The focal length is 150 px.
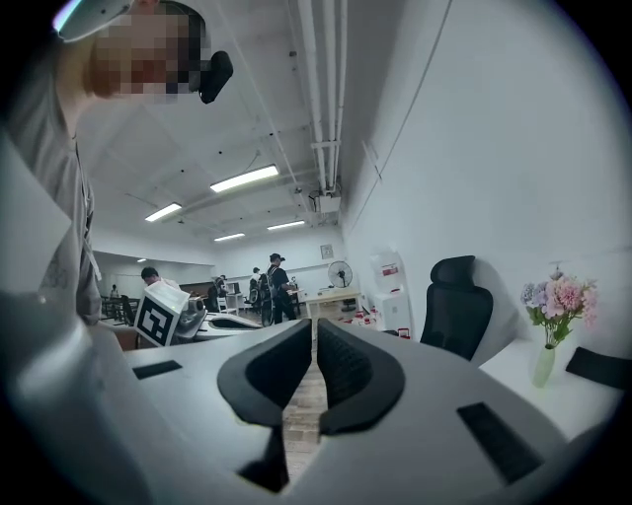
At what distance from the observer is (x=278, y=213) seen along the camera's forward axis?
16.975 ft

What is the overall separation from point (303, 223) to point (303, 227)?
0.245 meters

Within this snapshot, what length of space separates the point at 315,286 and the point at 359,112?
4897 mm

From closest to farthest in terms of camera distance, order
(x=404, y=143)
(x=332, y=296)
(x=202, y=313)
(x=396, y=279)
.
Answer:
(x=202, y=313), (x=404, y=143), (x=396, y=279), (x=332, y=296)

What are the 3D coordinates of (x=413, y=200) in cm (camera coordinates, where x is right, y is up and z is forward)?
(78.2, 38.8, 103.7)

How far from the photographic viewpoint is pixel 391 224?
5.018 ft

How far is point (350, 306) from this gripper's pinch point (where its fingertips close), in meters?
4.828

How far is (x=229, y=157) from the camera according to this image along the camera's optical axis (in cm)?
256.3

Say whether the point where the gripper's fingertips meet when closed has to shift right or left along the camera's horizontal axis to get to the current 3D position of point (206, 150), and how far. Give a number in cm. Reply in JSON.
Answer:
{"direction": "left", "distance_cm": 211.6}

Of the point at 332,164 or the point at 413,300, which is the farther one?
the point at 332,164

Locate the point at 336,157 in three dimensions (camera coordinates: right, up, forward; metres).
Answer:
(0.311, 1.360, 1.993)

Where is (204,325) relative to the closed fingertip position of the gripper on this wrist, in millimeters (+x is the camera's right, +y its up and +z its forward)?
(-162, -65, 77)

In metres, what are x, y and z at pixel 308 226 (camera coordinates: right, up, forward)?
(-0.237, 0.819, 5.289)

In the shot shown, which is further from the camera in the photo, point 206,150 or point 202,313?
point 206,150

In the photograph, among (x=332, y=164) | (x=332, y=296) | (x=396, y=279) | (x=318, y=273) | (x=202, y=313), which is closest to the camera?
(x=202, y=313)

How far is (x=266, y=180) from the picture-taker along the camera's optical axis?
3.378 metres

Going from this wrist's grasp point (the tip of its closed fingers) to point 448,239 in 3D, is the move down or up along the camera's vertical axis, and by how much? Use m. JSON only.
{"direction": "up", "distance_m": 0.114}

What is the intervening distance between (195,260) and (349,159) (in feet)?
21.150

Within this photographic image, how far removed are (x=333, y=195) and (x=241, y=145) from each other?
7.506 feet

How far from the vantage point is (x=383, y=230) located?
1.801 metres

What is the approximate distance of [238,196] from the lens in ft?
11.863

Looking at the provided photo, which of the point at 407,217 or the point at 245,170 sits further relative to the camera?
the point at 245,170

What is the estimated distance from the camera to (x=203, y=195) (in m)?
3.553

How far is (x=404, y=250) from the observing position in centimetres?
134.3

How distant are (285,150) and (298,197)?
5.991 feet

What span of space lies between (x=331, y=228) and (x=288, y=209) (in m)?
1.646

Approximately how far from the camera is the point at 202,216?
4341 millimetres
